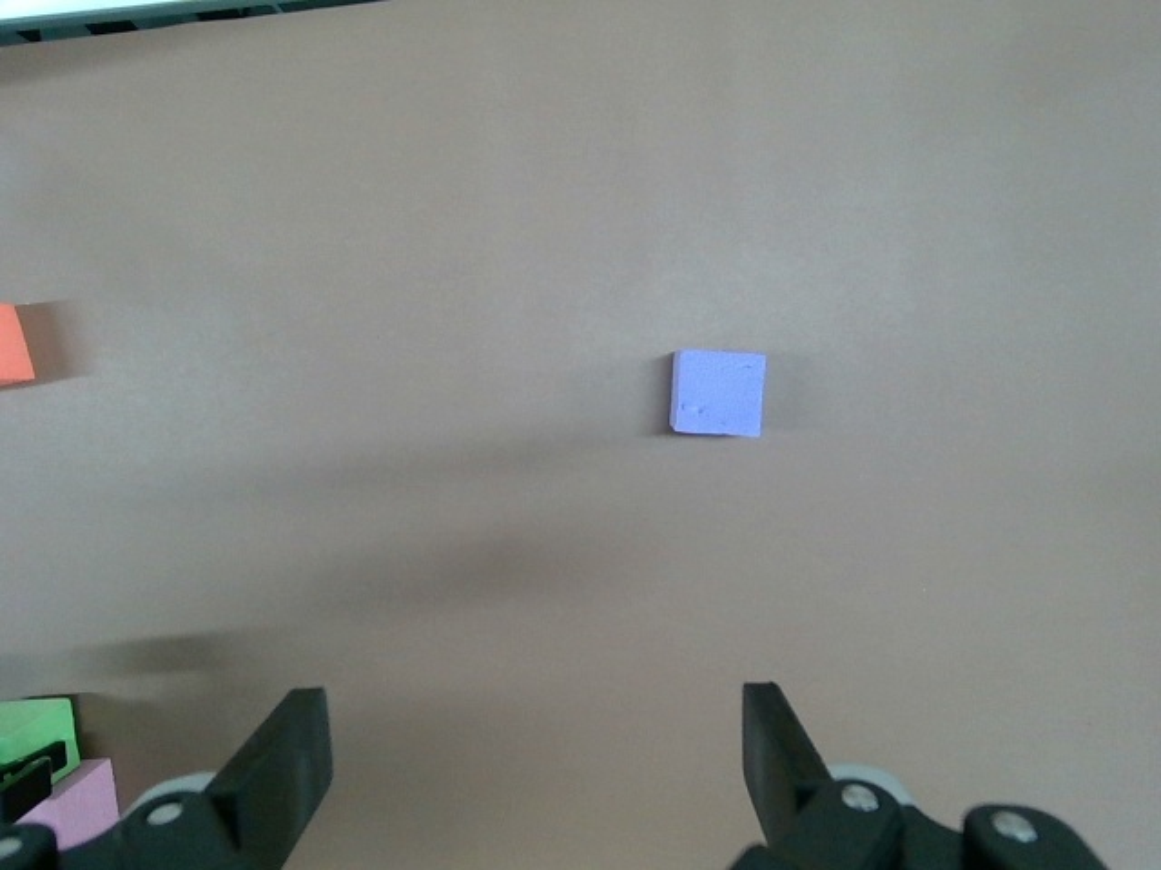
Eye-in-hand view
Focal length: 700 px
To crop the purple block at (719, 385) out of this picture while leaving the pink block at (78, 811) in, which edge, right or left, should the crop come from? right
One statement says the green block at (29, 724) is right of the image centre; another says it is left. Which should be accepted, the second or the first? the second
If the purple block at (719, 385) were moved to the other side of the green block at (29, 724), which way would it travel in the picture, right or left? left
Does a rightward nudge carry the pink block at (78, 811) away from the centre or toward the centre of the image? toward the centre
